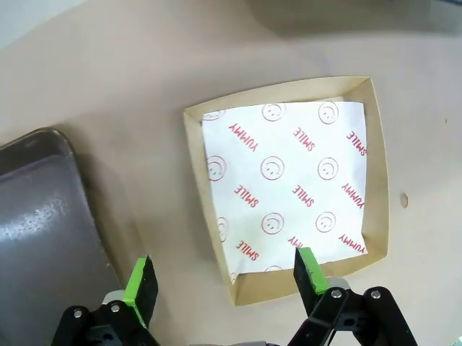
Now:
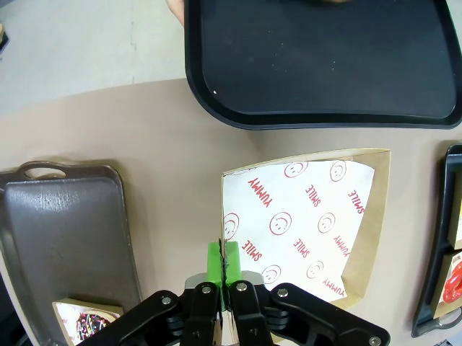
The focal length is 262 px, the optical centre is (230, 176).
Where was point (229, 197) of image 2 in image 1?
moved
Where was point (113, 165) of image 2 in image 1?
[62, 133]
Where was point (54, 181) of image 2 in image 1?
out of view
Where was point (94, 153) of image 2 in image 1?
[32, 122]
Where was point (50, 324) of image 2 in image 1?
out of view
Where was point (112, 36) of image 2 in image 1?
out of view
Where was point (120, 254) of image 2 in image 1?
[102, 280]
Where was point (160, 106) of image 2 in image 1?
[125, 19]
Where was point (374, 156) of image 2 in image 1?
moved
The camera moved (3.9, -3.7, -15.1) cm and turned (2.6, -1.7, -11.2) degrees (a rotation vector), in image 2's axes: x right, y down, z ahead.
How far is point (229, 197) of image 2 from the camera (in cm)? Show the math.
Match in image 1: it moved, so can't triangulate
Depth ≈ 15.6 cm
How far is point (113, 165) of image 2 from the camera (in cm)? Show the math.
Match in image 1: (62, 133)
Lens distortion: too large to triangulate
Depth ≈ 33.6 cm
